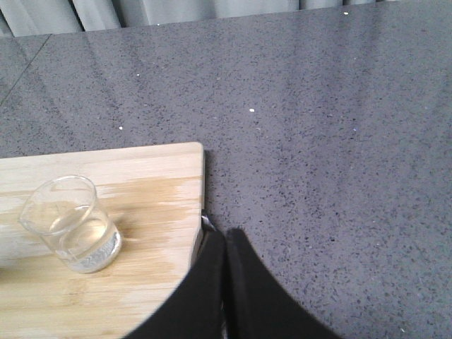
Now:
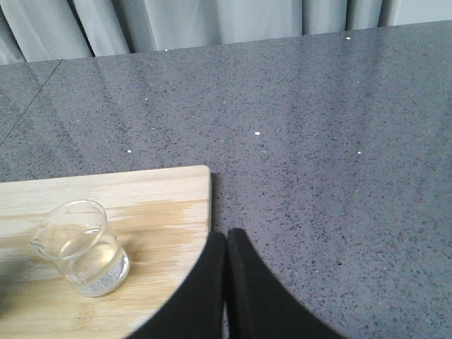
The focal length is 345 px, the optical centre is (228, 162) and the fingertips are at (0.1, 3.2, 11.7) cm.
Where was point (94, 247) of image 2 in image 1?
[85, 223]
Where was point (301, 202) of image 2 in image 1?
[295, 179]
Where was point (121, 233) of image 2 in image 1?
[113, 210]
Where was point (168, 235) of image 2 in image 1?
[161, 212]
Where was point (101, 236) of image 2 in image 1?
[91, 212]
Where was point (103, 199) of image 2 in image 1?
[94, 176]
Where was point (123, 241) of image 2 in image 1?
[114, 217]
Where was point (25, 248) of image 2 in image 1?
[14, 224]
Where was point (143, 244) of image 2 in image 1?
[135, 221]
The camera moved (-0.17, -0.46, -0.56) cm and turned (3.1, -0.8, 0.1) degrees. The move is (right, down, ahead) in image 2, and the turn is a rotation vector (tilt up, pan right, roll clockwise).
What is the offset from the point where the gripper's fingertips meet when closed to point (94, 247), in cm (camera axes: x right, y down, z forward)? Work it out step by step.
Same point in image 1: (85, 223)
Lens distortion: small
With the camera's turn undone = (85, 223) rotated by (-3.1, 0.8, -0.1) degrees = (89, 242)
Parallax in x = 89 - 94 = -5 px, too small to triangulate
Depth ≈ 23.7 cm
Right of the camera = (x - centre x) · depth / focal length = (94 - 228) · 23.7 / 345 = -9.2 cm
Down from the camera = (y - centre y) · depth / focal length = (247 - 162) · 23.7 / 345 = 5.8 cm
From the fingertips = (right, down, depth) - fingertips = (-9.2, 5.8, 23.7) - (0.1, 3.2, 11.7) = (-9.3, 2.6, 12.0) cm
Between the fingers? no
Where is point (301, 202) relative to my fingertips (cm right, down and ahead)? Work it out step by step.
Same point in image 1: (295, 179)
Lens distortion: small
With the camera's turn undone = (295, 179) rotated by (-3.1, 0.8, -0.1) degrees = (300, 198)
Parallax in y = 198 - 202 = -4 px, too small to triangulate
Depth ≈ 33.1 cm
Right of the camera = (x - centre x) · depth / focal length = (301 - 228) · 33.1 / 345 = 7.0 cm
Down from the camera = (y - centre y) · depth / focal length = (202 - 162) · 33.1 / 345 = 3.8 cm
From the fingertips = (right, down, depth) - fingertips = (7.0, 3.8, 33.1) - (0.1, 3.2, 11.7) = (6.9, 0.6, 21.4) cm
Between the fingers? no
